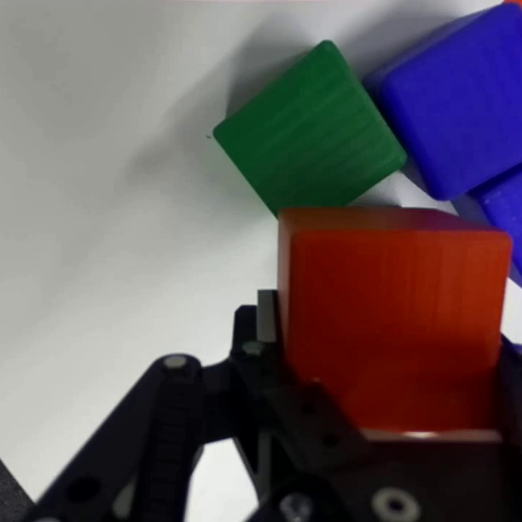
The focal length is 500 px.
1. How far should the red block seen at <391, 278> move left/right, up/down and forward/back, in the camera's frame, to reach where the green block seen at <308, 142> is? Use cm. No need to be exact.
left by 1, up by 4 and forward by 5
2. To put the green block seen at <308, 142> where the blue block seen at <465, 98> is, should it go right or left in the photo?
right
3. Is the green block seen at <308, 142> narrower than 10 cm or not?
yes
4. Should the blue block seen at <465, 98> go down or up in the frame in order to reach the red block seen at <391, 278>?
down
